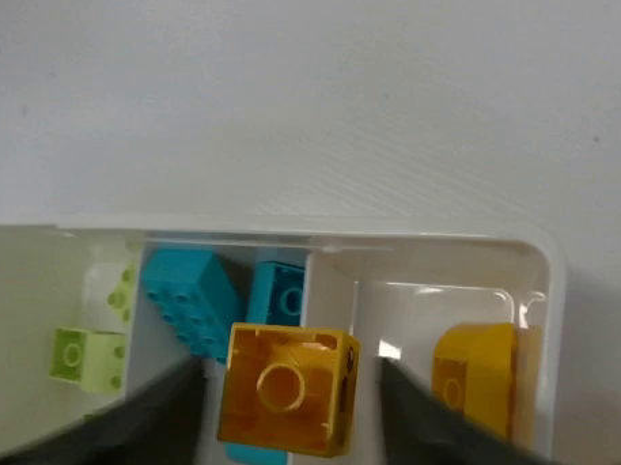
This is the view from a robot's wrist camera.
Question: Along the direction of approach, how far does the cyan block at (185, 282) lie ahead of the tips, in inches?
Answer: 2.9 inches

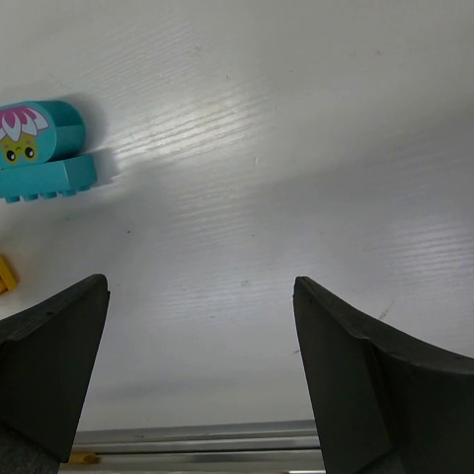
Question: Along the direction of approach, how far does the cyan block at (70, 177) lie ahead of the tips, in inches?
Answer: 4.1 inches

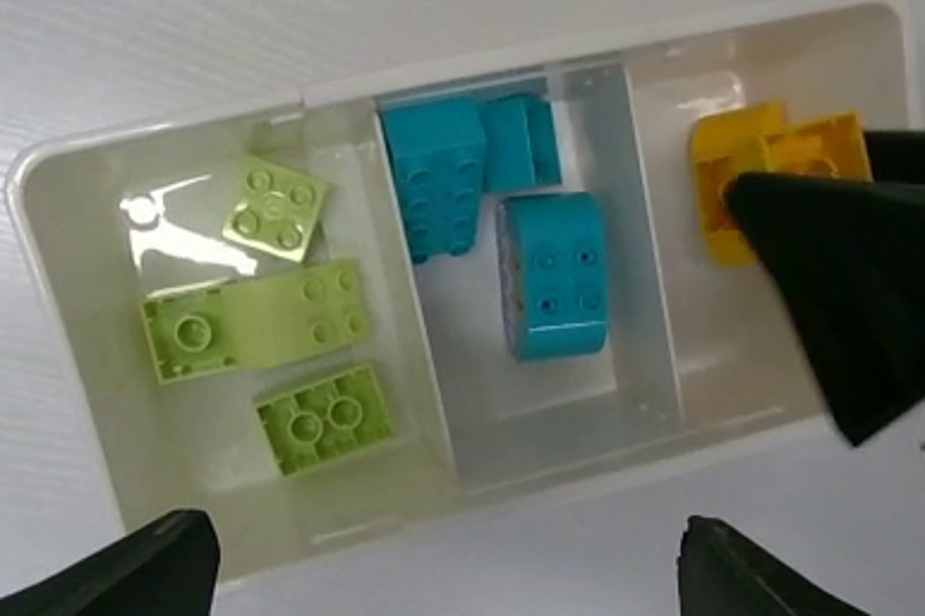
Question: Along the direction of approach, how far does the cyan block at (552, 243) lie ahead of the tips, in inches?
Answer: 7.4 inches

